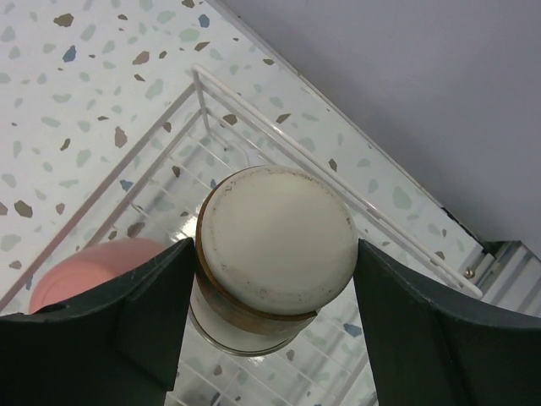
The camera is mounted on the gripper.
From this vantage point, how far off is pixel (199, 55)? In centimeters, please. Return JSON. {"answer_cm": 36.2}
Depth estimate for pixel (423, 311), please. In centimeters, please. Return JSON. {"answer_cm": 7.4}
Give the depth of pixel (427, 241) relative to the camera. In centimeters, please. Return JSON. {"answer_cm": 37.0}
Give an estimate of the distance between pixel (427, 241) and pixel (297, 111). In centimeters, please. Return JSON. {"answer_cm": 20.5}
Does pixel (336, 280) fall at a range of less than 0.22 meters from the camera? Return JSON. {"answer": true}
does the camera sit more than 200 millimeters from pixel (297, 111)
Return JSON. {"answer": true}
